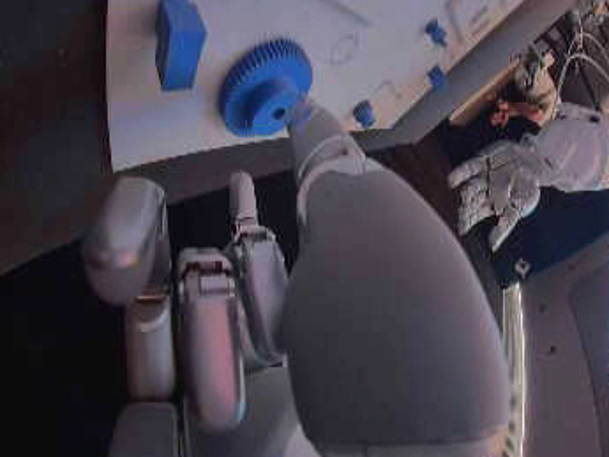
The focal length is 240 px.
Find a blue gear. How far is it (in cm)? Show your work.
Pixel: (258, 94)
Endpoints: (233, 133), (295, 42)
Span in pixels = sqrt((295 - 233)^2 + (133 - 42)^2) = 110 px
True span ≈ 5.7 cm
Distance = focal length * true span / span in pixels = 240 * 5.7 / 110 = 12.4 cm
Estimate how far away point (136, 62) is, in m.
0.078
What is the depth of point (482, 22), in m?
0.191
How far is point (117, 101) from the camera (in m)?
0.085
